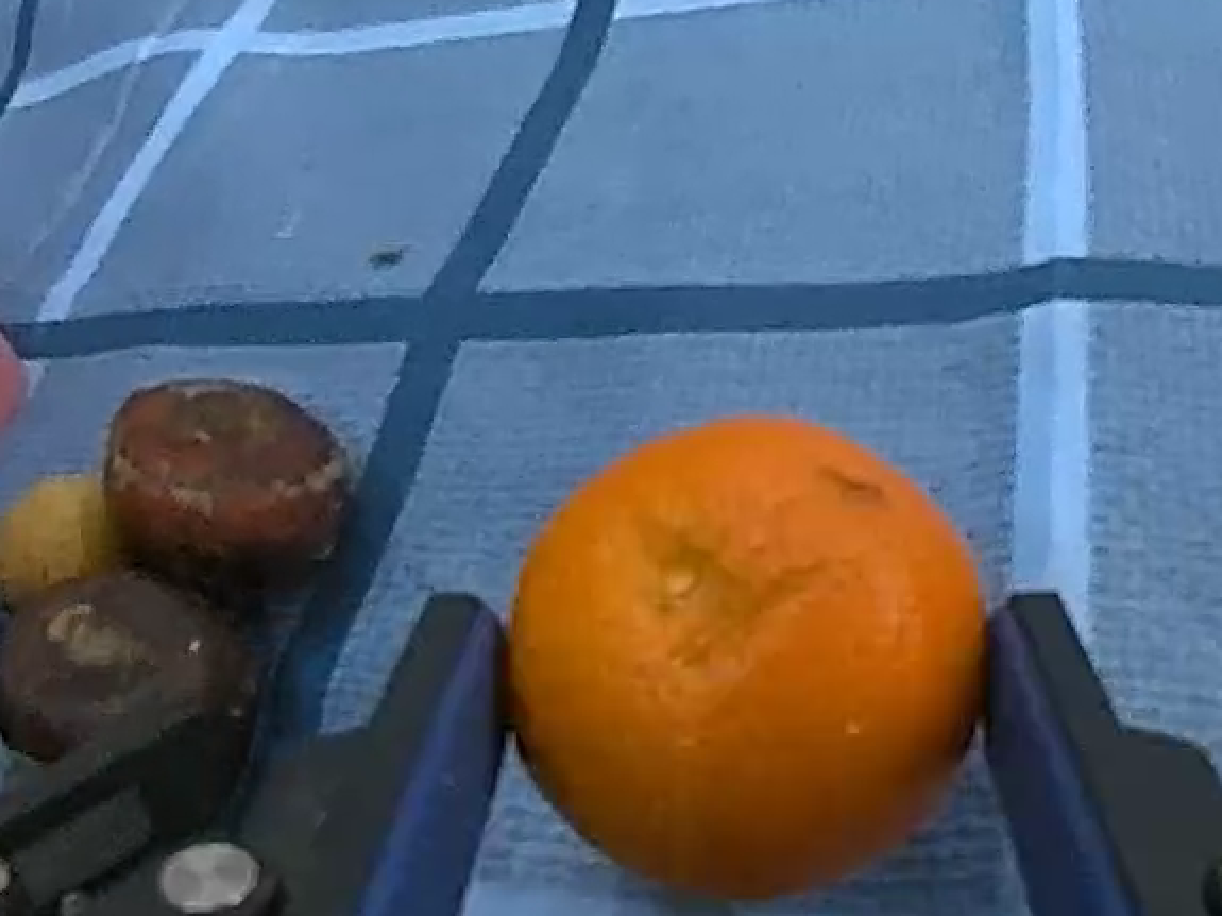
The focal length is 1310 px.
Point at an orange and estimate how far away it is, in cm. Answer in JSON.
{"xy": [744, 615], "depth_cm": 10.6}
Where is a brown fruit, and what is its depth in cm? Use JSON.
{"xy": [224, 481], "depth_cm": 17.3}
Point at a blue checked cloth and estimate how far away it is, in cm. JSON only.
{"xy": [1133, 60], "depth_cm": 23.3}
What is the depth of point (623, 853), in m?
0.109
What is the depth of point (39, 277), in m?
0.270
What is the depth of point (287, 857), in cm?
8.0
